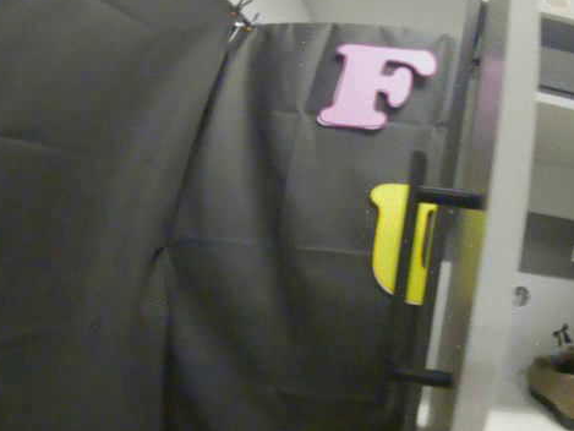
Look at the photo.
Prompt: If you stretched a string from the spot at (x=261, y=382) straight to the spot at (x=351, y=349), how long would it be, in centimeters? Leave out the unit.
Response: 28.0

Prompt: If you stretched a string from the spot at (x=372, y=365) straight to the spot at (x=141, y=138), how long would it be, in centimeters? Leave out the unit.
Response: 89.6

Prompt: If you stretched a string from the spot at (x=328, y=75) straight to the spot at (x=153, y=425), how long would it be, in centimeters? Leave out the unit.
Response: 121.9

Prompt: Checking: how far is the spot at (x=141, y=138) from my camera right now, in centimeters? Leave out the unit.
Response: 98.1

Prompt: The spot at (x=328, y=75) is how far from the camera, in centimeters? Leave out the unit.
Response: 109.9

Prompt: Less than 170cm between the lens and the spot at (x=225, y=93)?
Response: yes

